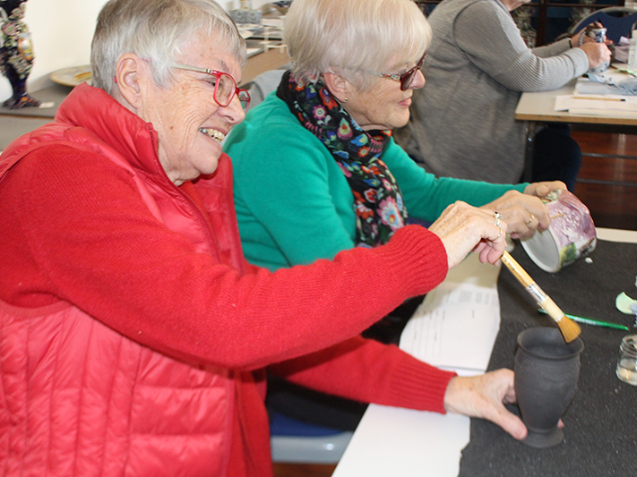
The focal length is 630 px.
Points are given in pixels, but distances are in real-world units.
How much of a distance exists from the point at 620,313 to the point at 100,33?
0.99 meters

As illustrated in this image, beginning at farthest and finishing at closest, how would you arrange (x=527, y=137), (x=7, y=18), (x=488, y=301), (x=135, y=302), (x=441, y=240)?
1. (x=527, y=137)
2. (x=7, y=18)
3. (x=488, y=301)
4. (x=441, y=240)
5. (x=135, y=302)

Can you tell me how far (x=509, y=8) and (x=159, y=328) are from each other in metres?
2.58

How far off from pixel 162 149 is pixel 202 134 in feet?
0.22

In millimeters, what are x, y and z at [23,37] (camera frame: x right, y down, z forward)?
(-960, -656, 2059)

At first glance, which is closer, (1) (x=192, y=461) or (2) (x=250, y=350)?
(2) (x=250, y=350)

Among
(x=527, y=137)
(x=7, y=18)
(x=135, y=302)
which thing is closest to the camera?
(x=135, y=302)

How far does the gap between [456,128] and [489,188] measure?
3.44ft

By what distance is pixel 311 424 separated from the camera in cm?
128

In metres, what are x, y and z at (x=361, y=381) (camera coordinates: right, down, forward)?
(0.07, 0.25, 1.08)

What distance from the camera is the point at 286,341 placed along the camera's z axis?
2.53 feet

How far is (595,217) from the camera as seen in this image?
354cm

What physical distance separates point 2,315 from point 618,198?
371 centimetres

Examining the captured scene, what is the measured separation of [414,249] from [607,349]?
407 mm

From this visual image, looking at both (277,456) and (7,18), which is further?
(7,18)

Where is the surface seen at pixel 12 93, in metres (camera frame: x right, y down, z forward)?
(-1.08, -0.51, 2.23)

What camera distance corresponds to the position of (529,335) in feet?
2.94

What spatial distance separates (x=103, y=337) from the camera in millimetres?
867

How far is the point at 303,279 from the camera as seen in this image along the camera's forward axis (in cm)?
81

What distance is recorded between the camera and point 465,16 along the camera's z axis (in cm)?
253

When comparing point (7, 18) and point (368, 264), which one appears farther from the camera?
point (7, 18)

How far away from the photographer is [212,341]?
75 cm

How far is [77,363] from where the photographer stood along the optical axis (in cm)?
85
